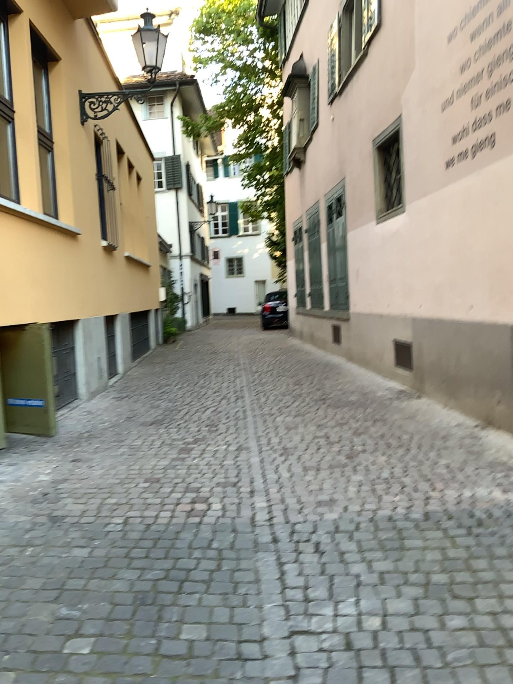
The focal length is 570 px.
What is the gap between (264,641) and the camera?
218 centimetres

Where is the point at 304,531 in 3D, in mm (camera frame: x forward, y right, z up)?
(3127, 269, -1077)

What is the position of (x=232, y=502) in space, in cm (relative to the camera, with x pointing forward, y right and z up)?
(358, -14, -105)

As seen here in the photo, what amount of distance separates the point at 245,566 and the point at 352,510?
89 centimetres

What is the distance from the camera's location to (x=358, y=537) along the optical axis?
3.04 metres

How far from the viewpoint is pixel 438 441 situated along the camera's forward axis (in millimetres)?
4527

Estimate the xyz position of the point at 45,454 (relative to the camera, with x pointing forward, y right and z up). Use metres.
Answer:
(4.55, -1.67, -0.95)

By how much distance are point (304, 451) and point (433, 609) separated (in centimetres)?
224

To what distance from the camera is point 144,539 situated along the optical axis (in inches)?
119

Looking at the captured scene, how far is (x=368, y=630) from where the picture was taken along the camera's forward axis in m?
2.20

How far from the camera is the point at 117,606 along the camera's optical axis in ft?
7.82

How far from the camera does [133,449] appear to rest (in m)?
4.72

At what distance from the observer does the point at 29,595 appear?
2457mm

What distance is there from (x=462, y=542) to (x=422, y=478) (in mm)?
931

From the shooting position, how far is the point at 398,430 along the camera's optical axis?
16.0ft

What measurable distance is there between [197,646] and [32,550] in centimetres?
119

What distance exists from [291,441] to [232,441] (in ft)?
1.66
